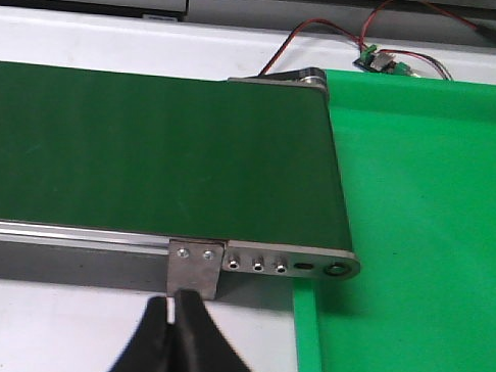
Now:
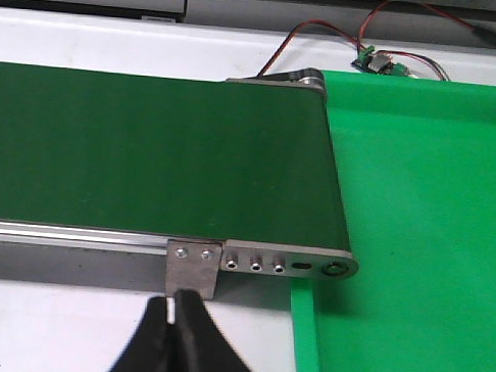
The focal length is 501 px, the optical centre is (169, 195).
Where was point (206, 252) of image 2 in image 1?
[208, 253]
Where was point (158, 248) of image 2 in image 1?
[160, 248]
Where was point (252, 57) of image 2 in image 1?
[254, 56]
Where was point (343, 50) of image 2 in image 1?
[345, 49]
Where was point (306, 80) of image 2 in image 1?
[308, 79]
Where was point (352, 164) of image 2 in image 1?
[354, 163]
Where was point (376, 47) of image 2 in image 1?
[378, 46]
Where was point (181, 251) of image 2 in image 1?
[182, 252]
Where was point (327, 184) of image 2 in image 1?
[329, 184]
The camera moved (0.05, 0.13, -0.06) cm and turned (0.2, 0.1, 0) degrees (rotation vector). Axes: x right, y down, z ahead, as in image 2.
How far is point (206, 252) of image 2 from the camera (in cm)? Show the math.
In image 1: (208, 253)
Lens distortion: small
With the camera's turn undone = (208, 253) rotated by (-0.2, -0.1, 0) degrees = (207, 255)
Disparity in y = 255 - 252 = 3 px, too small to triangulate
Depth by eye: about 30.0 cm
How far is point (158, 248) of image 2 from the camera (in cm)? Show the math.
In image 1: (160, 248)
Lens distortion: small
With the camera's turn undone = (160, 248) rotated by (-0.2, -0.1, 0) degrees = (159, 250)
Disparity in y = 250 - 248 = 2 px, too small to triangulate
Depth by eye: about 30.3 cm
